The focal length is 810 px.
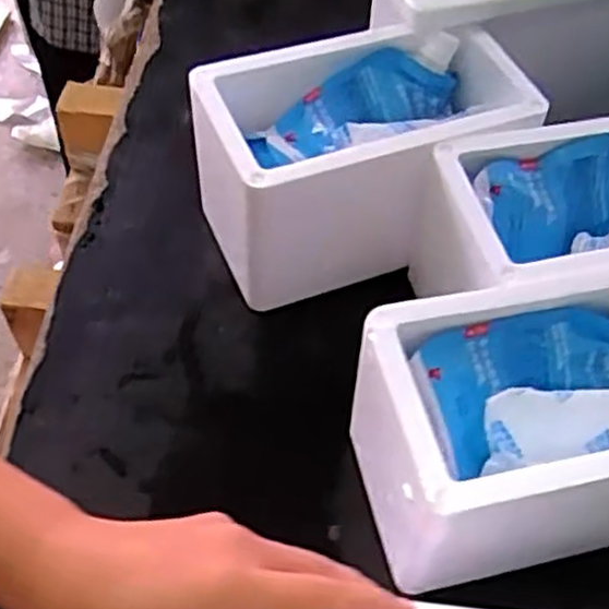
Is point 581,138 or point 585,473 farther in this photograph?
point 581,138

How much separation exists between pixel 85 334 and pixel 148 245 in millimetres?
85

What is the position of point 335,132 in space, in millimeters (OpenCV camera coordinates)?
(22, -118, 561)

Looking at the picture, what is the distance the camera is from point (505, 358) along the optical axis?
0.47 metres

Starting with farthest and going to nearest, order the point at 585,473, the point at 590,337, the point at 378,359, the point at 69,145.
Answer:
the point at 69,145, the point at 590,337, the point at 378,359, the point at 585,473

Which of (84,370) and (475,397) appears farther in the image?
(84,370)

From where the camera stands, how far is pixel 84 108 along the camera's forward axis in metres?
0.82

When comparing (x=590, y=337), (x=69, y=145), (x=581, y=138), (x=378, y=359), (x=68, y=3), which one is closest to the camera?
(x=378, y=359)

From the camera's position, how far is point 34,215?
1714mm

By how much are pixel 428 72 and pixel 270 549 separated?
40.2 centimetres

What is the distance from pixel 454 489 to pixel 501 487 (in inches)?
0.93

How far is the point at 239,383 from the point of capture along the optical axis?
0.58 m

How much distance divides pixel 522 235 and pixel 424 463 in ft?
0.71

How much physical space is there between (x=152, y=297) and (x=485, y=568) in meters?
0.30

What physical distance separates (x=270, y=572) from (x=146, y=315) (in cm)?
30.5

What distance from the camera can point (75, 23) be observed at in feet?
3.95

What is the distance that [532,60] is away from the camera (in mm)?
673

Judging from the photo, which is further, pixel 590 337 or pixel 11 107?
pixel 11 107

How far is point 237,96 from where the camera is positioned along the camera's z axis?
22.79 inches

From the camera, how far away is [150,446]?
0.54m

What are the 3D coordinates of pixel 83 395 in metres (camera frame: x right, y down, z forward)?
(-0.151, 0.063, 0.561)

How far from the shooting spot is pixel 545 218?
54.6 cm

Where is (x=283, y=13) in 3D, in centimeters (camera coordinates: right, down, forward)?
(-2.2, -30.9, 86.8)
